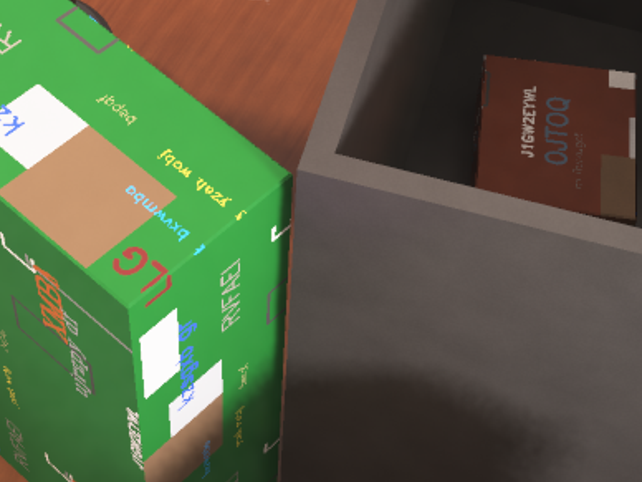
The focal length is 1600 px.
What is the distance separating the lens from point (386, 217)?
0.457m

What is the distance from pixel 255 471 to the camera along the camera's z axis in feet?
1.983

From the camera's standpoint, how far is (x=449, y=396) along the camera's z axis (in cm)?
52.9

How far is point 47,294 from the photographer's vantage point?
1.571 ft

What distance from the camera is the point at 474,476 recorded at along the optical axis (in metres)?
0.569

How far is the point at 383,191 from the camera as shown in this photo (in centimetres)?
44.7

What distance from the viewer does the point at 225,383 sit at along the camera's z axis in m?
0.527

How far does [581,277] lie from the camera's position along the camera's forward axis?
1.493ft
